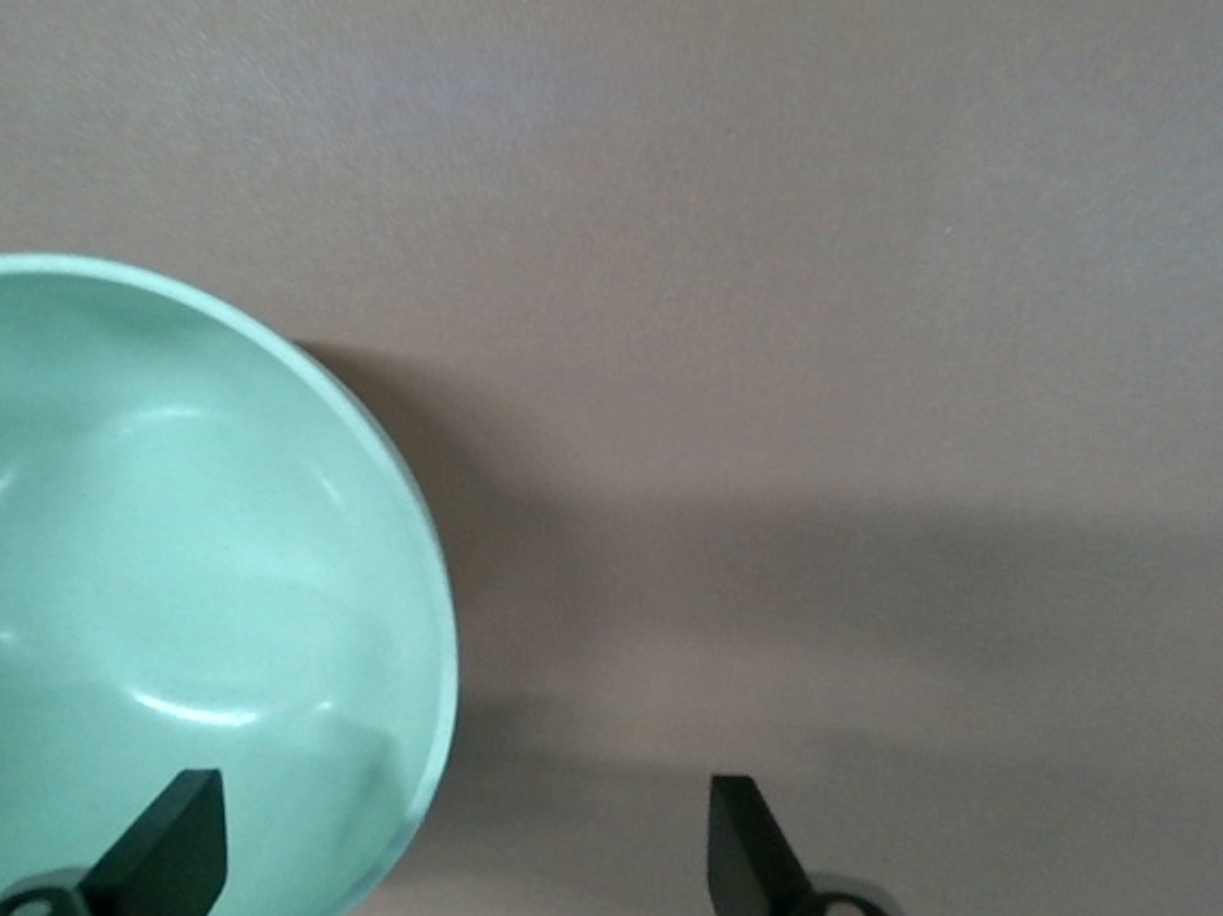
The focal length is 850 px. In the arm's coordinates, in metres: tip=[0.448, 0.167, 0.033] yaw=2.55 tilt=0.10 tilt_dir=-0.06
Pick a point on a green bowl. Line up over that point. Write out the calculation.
Green bowl: at (112, 616)
Going straight down, the gripper lands at: (500, 700)
Error right in the picture ≈ -0.091 m
Error up in the picture ≈ 0.023 m
Picture right, in the arm's axes = (cos(yaw), sin(yaw)) = (cos(2.55), sin(2.55)) = (-0.830, 0.558)
Picture up, in the arm's axes = (-sin(yaw), cos(yaw)) = (-0.558, -0.830)
Move = error right * picture right + error up * picture up = -0.091 * (-0.830, 0.558) + 0.023 * (-0.558, -0.830) = (0.063, -0.070) m
Goal = tip + move = (0.448, 0.167) + (0.063, -0.070) = (0.511, 0.097) m
Distance to move = sqrt(0.063^2 + (-0.070)^2) = 0.094 m
Already lined up (within 0.02 m)? 0.094 >= 0.02, so no
